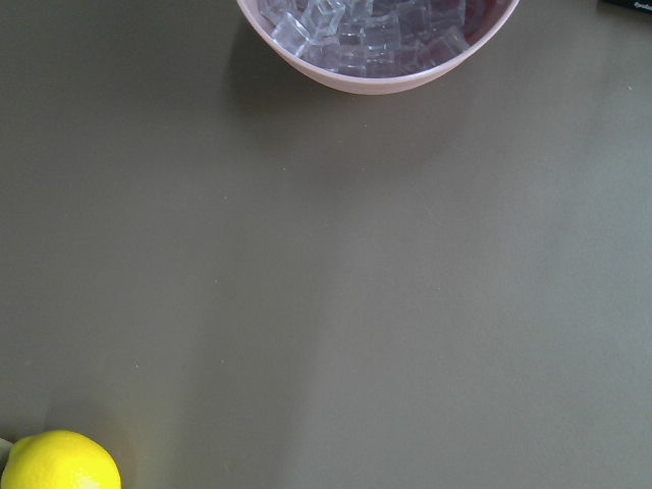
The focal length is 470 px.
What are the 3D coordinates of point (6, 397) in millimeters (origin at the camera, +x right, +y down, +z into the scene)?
(-269, 130, 394)

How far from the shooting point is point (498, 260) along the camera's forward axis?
0.376 m

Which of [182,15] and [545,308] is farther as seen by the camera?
[182,15]

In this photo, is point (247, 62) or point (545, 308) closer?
point (545, 308)

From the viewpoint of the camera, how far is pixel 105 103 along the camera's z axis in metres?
0.402

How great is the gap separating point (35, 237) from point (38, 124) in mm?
98

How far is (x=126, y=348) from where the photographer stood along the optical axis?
0.390 metres

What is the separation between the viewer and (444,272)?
37.8 cm

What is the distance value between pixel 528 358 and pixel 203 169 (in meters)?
0.304

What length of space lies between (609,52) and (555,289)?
0.198 m

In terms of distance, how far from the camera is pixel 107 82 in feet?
1.322

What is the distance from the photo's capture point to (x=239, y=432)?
0.381 m

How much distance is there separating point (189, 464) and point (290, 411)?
0.306 ft

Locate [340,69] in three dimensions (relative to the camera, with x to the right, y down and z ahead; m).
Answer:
(0.010, -0.124, 0.338)

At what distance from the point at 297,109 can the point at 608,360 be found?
318 mm

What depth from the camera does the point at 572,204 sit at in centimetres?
37.5

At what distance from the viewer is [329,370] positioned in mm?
380

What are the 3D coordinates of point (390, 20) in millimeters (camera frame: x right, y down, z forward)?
(45, -158, 334)

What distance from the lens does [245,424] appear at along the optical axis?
1.251ft

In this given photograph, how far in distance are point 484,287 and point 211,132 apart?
25.7 cm
